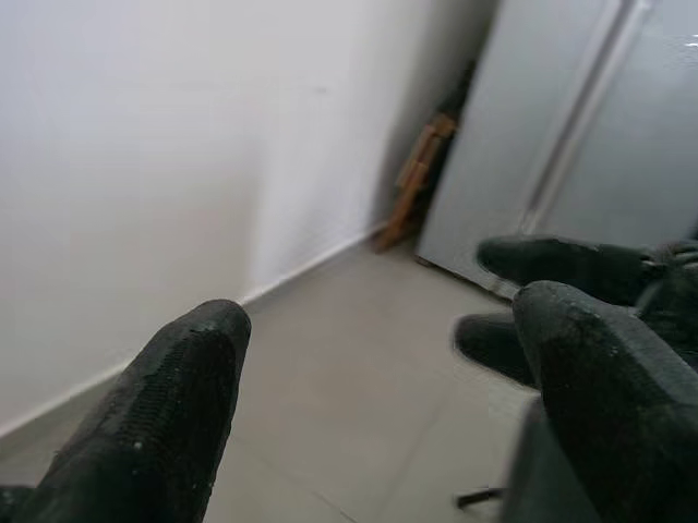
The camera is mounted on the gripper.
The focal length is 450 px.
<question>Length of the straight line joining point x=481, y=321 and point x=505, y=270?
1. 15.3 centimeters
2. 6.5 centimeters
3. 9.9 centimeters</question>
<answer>2</answer>
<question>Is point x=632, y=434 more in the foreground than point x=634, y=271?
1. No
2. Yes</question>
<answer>2</answer>
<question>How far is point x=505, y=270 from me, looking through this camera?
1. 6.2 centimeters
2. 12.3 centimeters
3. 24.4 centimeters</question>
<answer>3</answer>
